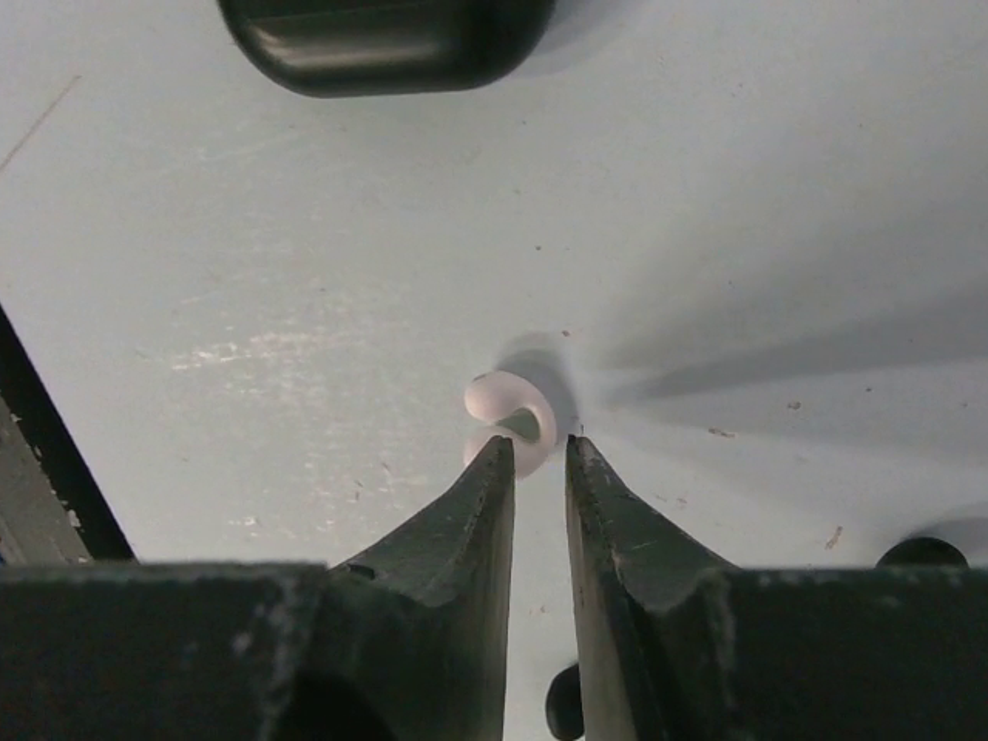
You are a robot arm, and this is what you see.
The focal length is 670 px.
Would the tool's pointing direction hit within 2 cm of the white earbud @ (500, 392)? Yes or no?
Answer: Yes.
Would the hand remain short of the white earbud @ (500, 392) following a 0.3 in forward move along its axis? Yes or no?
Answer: Yes.
